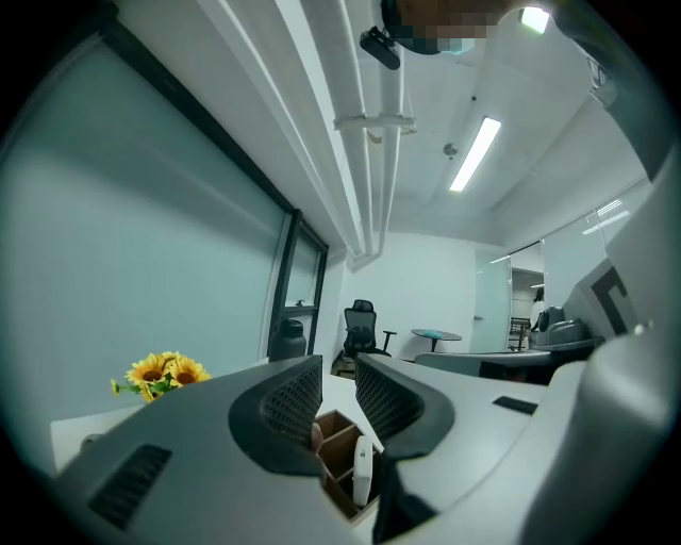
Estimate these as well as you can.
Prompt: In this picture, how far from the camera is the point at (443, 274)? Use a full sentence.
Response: In camera coordinates, the point at (443, 274) has a depth of 270.2 centimetres.

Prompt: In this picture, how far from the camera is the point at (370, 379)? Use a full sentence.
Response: In camera coordinates, the point at (370, 379) has a depth of 8.9 centimetres.

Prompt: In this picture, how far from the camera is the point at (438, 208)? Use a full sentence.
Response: In camera coordinates, the point at (438, 208) has a depth of 293.2 centimetres.

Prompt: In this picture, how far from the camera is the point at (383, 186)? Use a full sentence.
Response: In camera coordinates, the point at (383, 186) has a depth of 119.5 centimetres.

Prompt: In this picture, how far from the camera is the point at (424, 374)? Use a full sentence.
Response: In camera coordinates, the point at (424, 374) has a depth of 6.6 centimetres.

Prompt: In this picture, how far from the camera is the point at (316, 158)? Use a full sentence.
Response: In camera coordinates, the point at (316, 158) has a depth of 99.5 centimetres.

